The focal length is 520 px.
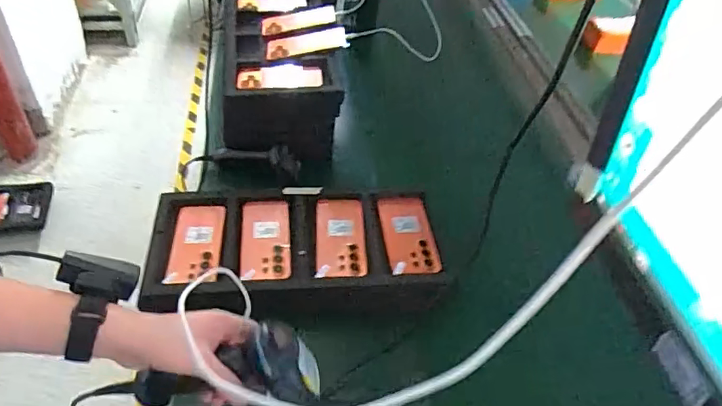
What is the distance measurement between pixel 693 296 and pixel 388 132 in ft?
3.248

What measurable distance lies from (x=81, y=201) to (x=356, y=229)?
149.7cm

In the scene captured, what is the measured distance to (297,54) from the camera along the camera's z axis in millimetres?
1094

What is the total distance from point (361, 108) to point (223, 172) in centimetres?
34.9

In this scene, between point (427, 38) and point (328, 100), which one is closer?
point (328, 100)

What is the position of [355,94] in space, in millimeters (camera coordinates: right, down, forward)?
(-15, -243, 1184)

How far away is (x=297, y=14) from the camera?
118.0 centimetres

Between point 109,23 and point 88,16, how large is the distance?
98mm

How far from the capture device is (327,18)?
1176 mm

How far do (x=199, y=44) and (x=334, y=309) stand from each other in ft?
7.613

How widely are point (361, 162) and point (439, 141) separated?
253mm

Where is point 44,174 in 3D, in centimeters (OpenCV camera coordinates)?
(-123.1, -11.1, 193.5)

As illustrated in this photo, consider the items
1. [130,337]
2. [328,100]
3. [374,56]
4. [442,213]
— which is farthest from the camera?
[442,213]

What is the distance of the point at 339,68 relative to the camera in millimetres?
1130

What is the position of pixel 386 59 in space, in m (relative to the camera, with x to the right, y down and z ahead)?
(0.052, -0.303, 1.121)

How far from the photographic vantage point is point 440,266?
836mm

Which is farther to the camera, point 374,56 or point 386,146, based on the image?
point 386,146

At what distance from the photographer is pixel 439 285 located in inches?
30.90

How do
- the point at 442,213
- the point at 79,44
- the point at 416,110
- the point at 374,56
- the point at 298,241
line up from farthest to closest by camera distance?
the point at 79,44 > the point at 442,213 > the point at 416,110 > the point at 374,56 > the point at 298,241

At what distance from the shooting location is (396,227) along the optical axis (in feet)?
2.915

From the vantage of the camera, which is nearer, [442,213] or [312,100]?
[312,100]

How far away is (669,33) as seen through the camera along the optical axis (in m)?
0.280

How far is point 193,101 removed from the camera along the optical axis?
2.409 meters
